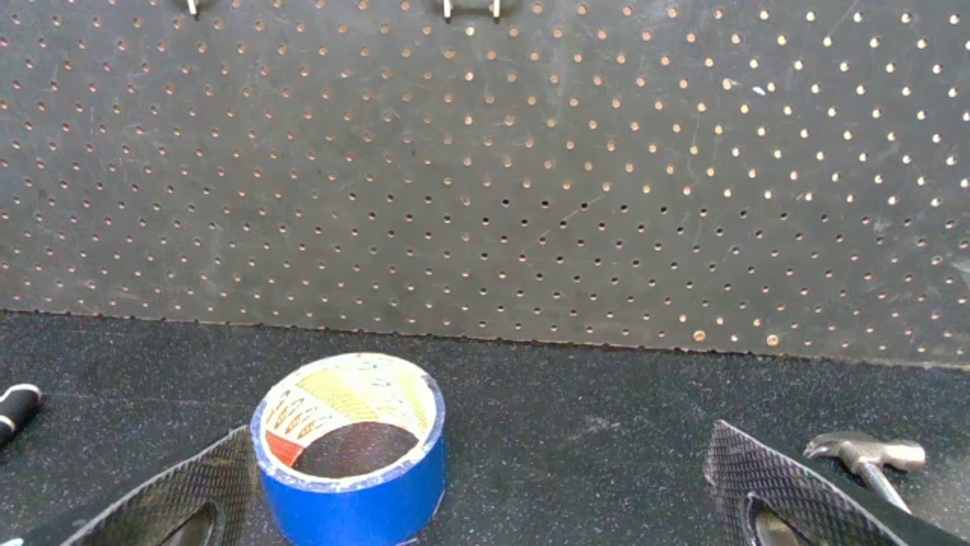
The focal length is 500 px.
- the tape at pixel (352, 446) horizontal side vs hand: Left
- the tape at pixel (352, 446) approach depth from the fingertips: 13 centimeters
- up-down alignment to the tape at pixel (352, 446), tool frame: Down 15 centimeters
